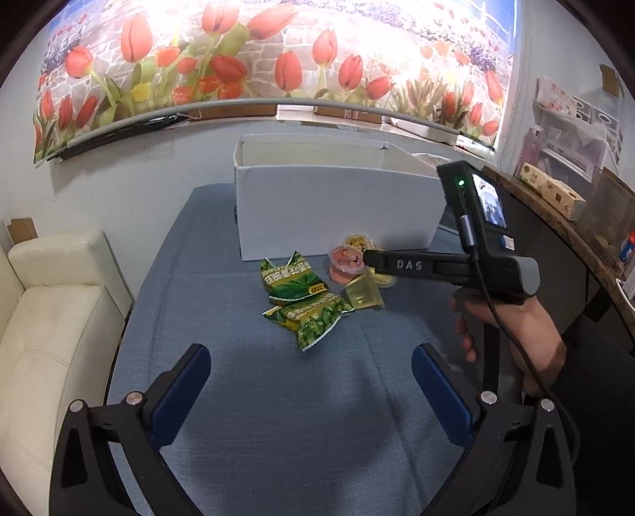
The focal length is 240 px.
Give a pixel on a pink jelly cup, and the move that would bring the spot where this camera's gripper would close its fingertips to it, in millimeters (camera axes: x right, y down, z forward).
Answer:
[345, 260], offset (36, -50, 136)

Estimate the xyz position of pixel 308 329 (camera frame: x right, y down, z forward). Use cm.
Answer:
(-0.4, 4.7, 20.6)

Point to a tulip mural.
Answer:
(278, 52)

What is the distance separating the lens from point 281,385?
18.6 cm

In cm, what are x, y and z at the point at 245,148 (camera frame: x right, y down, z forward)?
(-12.1, -22.3, 37.8)

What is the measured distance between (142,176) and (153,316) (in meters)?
0.49

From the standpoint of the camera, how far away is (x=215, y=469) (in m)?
0.12

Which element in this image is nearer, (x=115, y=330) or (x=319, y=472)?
(x=319, y=472)

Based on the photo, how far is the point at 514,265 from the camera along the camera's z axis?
0.12 metres

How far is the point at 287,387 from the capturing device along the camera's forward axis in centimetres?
18.5

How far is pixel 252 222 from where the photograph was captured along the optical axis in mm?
262

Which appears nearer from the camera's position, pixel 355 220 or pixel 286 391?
pixel 286 391

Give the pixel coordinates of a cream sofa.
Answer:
(52, 318)

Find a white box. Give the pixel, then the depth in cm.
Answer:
[337,206], 27.3 cm

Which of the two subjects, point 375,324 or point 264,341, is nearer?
point 264,341

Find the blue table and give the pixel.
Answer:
[278, 397]

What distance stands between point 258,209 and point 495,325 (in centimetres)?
25.0

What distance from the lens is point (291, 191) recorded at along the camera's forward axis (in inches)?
9.74

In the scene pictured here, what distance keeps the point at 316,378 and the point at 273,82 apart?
0.56 meters

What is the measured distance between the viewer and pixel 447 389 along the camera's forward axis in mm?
74

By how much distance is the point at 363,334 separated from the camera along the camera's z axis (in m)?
0.23

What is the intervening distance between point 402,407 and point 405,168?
14.97 inches
